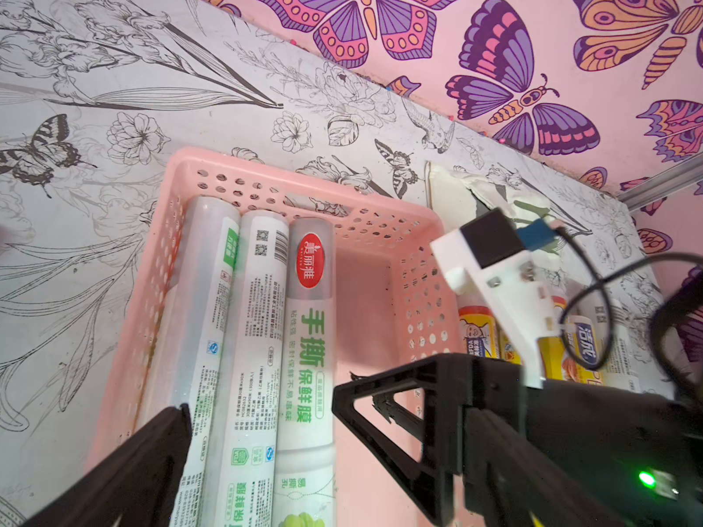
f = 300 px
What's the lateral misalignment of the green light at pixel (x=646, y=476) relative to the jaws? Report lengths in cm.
right by 11.9
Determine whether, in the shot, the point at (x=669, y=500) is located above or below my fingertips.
below
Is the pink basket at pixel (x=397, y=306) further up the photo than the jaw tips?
yes
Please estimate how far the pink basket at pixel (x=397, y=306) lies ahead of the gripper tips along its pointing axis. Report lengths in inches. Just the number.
8.5
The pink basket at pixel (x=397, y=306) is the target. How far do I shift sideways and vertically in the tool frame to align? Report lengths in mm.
right by 77 and down by 110
